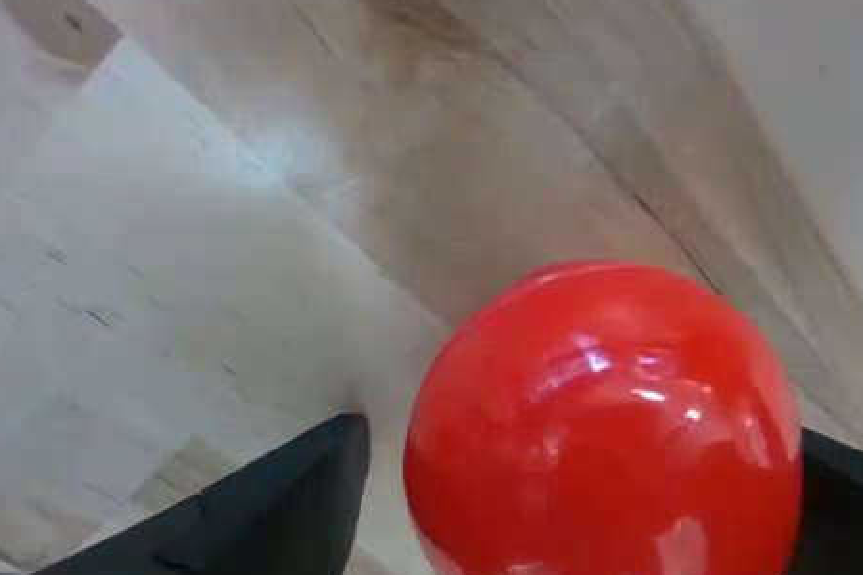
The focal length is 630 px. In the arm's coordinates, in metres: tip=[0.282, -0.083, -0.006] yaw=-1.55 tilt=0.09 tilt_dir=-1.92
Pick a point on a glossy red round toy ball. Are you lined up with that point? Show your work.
Glossy red round toy ball: at (603, 464)
Going straight down, the gripper lands at: (569, 440)
Gap right in the picture ≈ -0.004 m
Gap up in the picture ≈ 0.018 m (measured in the arm's xy plane; from this camera angle, the point appears below the landing spot)
Picture right, in the arm's axes = (cos(yaw), sin(yaw)) = (cos(-1.55), sin(-1.55)) = (0.021, -1.000)
Picture up, in the arm's axes = (-sin(yaw), cos(yaw)) = (1.000, 0.021)
Move = gap right * picture right + gap up * picture up = -0.004 * (0.021, -1.000) + 0.018 * (1.000, 0.021) = (0.018, 0.004) m
Goal = tip + move = (0.282, -0.083) + (0.018, 0.004) = (0.300, -0.079) m
Length of the move = sqrt(0.018^2 + 0.004^2) = 0.018 m
Lined up (within 0.02 m)? 0.018 < 0.02, so yes
